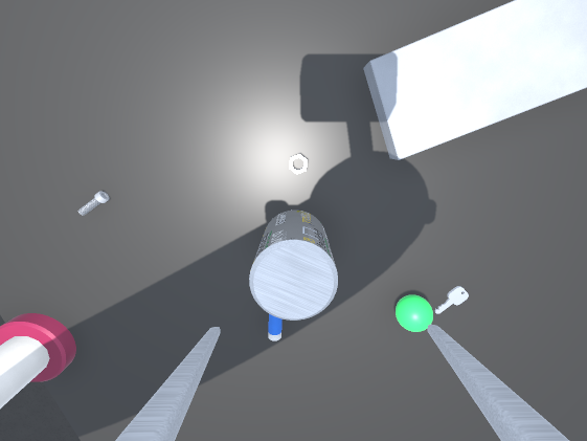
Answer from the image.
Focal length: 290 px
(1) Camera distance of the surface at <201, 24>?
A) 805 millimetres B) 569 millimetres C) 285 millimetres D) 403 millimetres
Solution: C
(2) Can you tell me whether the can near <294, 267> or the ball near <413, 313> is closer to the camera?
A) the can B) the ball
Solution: A
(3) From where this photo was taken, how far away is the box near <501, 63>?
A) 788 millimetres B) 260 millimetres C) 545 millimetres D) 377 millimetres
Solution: B
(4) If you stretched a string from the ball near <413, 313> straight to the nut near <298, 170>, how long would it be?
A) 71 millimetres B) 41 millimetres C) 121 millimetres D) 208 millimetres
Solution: D
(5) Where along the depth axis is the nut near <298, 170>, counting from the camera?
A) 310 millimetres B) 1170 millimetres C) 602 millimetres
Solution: A
